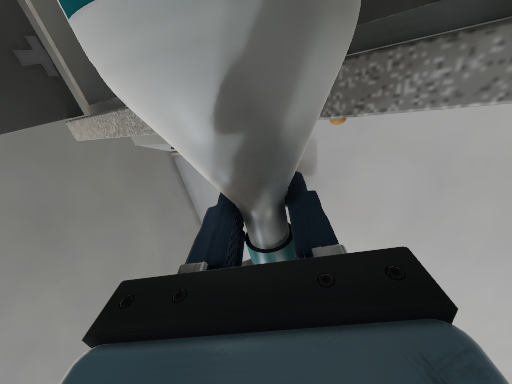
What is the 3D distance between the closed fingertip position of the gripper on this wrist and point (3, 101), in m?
0.451

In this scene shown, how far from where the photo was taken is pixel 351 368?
0.129 ft

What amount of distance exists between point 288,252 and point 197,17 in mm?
119

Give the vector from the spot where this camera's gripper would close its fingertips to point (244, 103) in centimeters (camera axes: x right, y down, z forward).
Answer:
(-1.0, -3.4, -7.8)

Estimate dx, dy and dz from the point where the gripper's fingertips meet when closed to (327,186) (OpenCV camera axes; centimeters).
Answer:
(26.0, -2.2, 61.9)

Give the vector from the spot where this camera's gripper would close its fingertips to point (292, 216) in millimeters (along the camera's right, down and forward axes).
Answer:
(12, 11, -52)

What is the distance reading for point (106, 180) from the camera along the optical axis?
0.896 m

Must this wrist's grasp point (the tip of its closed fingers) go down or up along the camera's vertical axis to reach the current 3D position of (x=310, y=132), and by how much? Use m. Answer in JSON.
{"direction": "up", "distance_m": 0.028}

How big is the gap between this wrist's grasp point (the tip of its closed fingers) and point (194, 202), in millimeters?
1212

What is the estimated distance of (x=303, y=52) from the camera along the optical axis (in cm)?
6.7

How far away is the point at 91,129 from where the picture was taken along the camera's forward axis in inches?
14.44

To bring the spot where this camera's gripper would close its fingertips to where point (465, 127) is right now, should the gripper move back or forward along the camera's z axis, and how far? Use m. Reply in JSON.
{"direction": "forward", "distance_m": 0.348}

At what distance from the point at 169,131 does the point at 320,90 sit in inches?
2.47

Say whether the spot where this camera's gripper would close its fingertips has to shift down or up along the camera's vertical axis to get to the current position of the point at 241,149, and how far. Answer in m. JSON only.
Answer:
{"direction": "up", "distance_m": 0.020}

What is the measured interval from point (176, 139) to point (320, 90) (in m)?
0.062

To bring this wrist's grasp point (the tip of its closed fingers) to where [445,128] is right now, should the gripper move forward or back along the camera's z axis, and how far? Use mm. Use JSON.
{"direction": "forward", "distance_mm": 367}

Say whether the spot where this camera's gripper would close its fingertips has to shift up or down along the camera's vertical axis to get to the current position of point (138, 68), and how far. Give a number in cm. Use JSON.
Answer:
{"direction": "up", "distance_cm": 4.3}

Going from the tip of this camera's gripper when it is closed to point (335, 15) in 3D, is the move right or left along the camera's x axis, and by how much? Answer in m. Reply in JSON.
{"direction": "right", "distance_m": 0.018}

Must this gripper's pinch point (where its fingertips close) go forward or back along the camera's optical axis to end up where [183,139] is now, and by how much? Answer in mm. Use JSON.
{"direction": "back", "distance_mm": 65}

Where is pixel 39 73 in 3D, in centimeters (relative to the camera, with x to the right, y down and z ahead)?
(-37.2, -20.4, 35.7)
